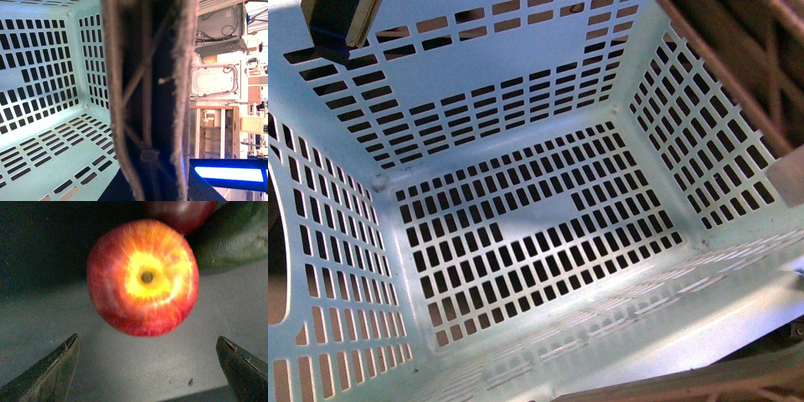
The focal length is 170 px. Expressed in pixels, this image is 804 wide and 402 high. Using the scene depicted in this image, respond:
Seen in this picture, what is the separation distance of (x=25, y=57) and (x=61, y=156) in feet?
0.56

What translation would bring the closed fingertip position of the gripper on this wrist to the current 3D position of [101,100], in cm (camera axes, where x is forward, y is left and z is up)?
(24.0, 7.4, 2.7)

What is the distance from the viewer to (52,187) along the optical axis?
223 millimetres

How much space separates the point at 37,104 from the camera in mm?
304

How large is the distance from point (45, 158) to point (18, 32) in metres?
0.20

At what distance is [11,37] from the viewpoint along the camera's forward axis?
24.8 cm

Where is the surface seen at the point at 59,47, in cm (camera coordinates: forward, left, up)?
(30.1, 13.5, 9.9)

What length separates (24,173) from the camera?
0.24 metres

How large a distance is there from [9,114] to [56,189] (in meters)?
0.15

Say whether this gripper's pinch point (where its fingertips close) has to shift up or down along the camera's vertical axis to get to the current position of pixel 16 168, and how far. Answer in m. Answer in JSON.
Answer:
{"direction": "down", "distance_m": 0.077}

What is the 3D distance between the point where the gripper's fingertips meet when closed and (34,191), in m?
0.20

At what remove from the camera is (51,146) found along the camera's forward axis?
0.940 feet

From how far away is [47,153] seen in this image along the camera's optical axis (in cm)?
27.2

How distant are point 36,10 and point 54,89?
134 mm

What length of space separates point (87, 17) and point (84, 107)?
0.594 feet

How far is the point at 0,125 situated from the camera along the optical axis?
0.888ft

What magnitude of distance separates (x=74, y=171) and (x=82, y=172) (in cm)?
1.2

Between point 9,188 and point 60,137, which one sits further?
point 60,137

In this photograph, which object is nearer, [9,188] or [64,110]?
[9,188]

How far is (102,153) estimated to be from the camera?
0.899 feet

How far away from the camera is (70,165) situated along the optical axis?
0.827 ft

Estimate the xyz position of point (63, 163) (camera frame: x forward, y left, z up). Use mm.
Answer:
(256, 108, -94)

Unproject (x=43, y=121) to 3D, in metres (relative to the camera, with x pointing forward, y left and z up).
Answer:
(0.320, 0.175, -0.037)

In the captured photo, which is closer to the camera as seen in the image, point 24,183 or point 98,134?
point 24,183
